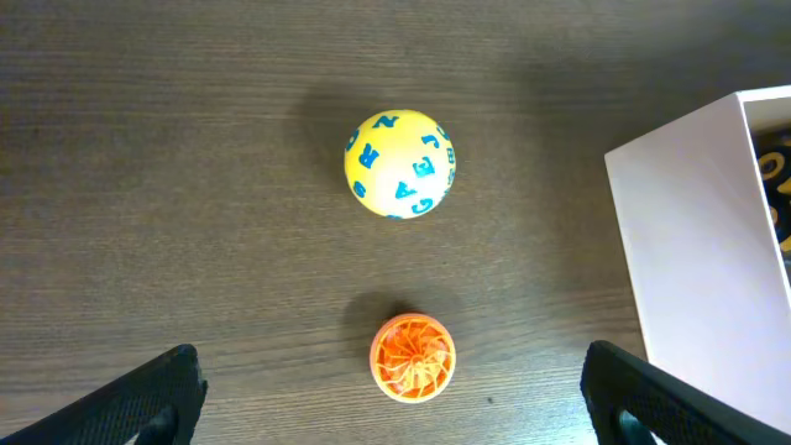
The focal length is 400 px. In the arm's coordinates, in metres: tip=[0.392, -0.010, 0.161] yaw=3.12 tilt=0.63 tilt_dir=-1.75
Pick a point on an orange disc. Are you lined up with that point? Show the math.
Orange disc: pixel (413, 350)
Spot straight below the gripper: (365, 318)
Error right in the image: about 0.027 m
Error up in the image: about -0.016 m
Image right, in the arm's axes = (cos(yaw), sin(yaw)) = (cos(3.12), sin(3.12)) = (-1.000, 0.022)
Image up, in the arm's axes = (-sin(yaw), cos(yaw)) = (-0.022, -1.000)
Move = error right * image right + error up * image up = 0.027 * (-1.000, 0.022) + (-0.016) * (-0.022, -1.000) = (-0.027, 0.017) m
Goal = tip + move = (0.392, -0.010) + (-0.027, 0.017) = (0.365, 0.007) m
Distance to move = sqrt((-0.027)^2 + 0.017^2) = 0.032 m
Lined up (within 0.02 m)? 0.032 >= 0.02, so no
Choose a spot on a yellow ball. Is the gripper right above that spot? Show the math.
Yellow ball: pixel (399, 148)
Spot straight below the gripper: (365, 318)
Error right in the image: about 0.014 m
Error up in the image: about 0.093 m
Image right, in the arm's axes = (cos(yaw), sin(yaw)) = (cos(3.12), sin(3.12)) = (-1.000, 0.022)
Image up, in the arm's axes = (-sin(yaw), cos(yaw)) = (-0.022, -1.000)
Move = error right * image right + error up * image up = 0.014 * (-1.000, 0.022) + 0.093 * (-0.022, -1.000) = (-0.016, -0.093) m
Goal = tip + move = (0.392, -0.010) + (-0.016, -0.093) = (0.376, -0.103) m
Distance to move = sqrt((-0.016)^2 + (-0.093)^2) = 0.094 m
Lined up (within 0.02 m)? 0.094 >= 0.02, so no
